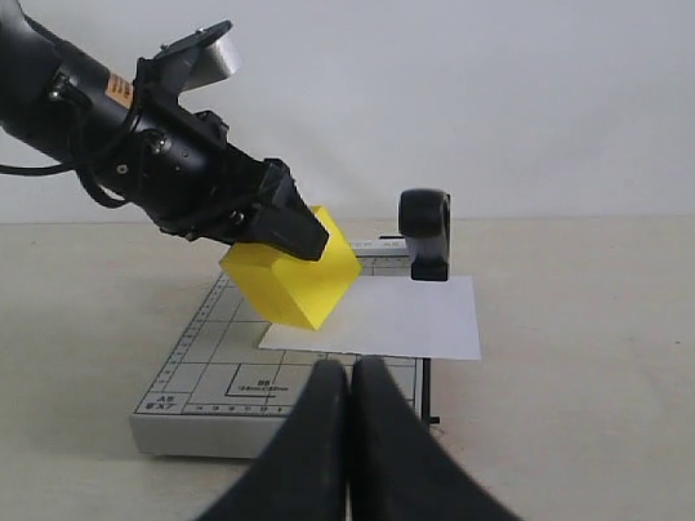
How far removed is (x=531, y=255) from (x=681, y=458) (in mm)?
256

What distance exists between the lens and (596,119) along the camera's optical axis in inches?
24.33

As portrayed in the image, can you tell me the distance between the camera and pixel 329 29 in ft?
2.011

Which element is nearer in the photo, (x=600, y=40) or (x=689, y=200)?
(x=600, y=40)

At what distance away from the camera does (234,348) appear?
17.45 inches

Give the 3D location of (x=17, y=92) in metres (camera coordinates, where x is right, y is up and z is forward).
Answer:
(-0.155, 0.079, 0.300)

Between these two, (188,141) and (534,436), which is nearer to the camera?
(188,141)

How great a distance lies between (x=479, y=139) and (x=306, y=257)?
31.0cm

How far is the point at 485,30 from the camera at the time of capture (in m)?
0.592

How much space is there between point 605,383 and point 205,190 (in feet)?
0.964

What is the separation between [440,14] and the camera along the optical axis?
0.592 metres

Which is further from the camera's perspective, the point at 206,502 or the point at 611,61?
the point at 611,61

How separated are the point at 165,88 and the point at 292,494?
1.031 ft

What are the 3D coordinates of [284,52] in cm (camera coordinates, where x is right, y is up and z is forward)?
(-6.3, 20.9, 63.1)

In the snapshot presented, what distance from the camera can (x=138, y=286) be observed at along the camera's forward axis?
24.05 inches

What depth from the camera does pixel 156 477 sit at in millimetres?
396

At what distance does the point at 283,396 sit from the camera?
1.294 feet

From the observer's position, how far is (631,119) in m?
0.613

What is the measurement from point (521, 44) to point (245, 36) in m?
0.269

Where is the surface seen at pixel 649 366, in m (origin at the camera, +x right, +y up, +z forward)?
(0.210, -0.074, 0.448)

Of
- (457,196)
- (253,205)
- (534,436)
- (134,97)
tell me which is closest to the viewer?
(134,97)

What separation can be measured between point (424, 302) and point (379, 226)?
8.84 inches

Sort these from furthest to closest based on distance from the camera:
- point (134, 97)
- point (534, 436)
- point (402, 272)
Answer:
point (402, 272) → point (534, 436) → point (134, 97)
